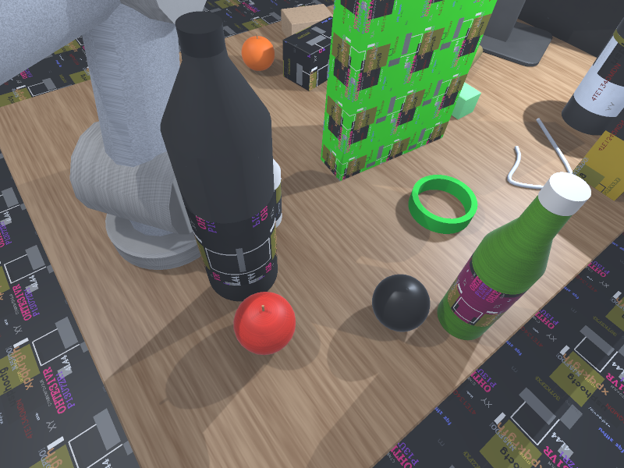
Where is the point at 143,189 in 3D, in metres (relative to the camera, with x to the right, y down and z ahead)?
(-0.175, -0.047, 0.410)

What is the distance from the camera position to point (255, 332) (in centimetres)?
40.0

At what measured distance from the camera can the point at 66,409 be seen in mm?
981

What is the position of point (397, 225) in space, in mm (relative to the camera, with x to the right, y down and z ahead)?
(122, -13, 562)

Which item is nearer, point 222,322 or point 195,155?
point 195,155

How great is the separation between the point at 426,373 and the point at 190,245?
31.4 cm

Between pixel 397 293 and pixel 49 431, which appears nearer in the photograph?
pixel 397 293

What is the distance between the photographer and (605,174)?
1.974 ft

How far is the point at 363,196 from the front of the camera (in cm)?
59.1

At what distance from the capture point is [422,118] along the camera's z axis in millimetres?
605

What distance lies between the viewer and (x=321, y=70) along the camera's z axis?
0.734m

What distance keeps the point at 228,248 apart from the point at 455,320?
264 millimetres

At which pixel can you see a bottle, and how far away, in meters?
(510, 260), 0.347 meters

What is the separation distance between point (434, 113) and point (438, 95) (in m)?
0.033

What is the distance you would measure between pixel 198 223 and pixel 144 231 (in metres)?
0.152

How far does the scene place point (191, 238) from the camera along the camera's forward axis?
490 mm

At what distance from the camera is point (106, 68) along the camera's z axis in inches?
13.91

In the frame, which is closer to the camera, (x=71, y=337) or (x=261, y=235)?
(x=261, y=235)

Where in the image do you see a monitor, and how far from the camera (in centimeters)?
[515,42], 87.1 centimeters
